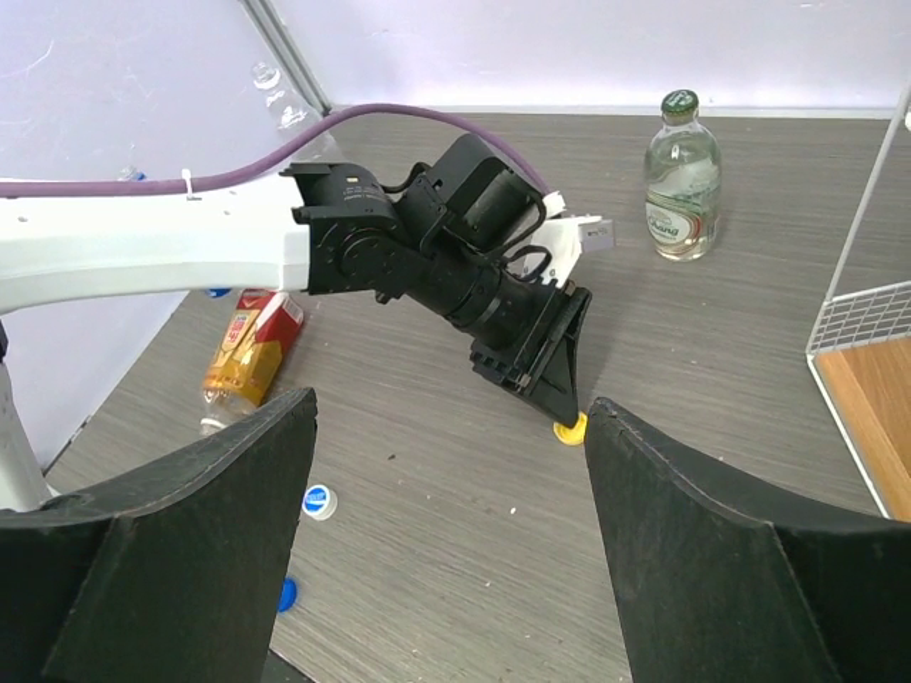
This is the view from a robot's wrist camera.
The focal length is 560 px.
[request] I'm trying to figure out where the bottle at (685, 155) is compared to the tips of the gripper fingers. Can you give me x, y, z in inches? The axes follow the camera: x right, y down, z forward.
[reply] (7.5, -6.8, 12.2)
